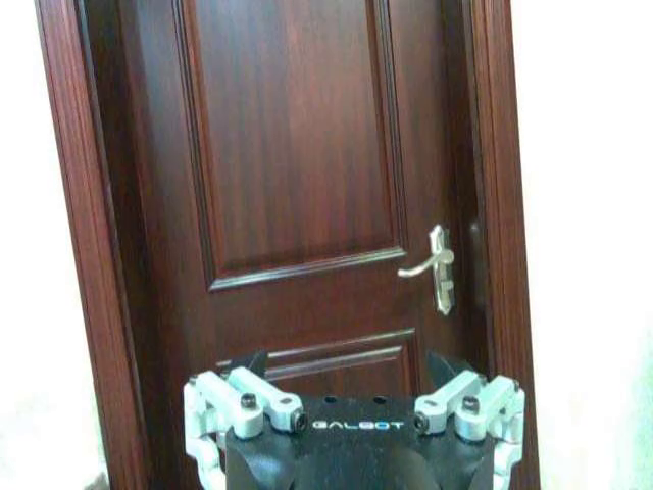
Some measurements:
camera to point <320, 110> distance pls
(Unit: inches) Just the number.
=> 28.5
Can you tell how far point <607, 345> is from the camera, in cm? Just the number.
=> 63.9
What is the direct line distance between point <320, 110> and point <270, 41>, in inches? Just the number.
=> 6.0
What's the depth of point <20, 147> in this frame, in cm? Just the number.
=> 64.0
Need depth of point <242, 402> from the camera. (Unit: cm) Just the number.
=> 14.0
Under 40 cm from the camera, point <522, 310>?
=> no
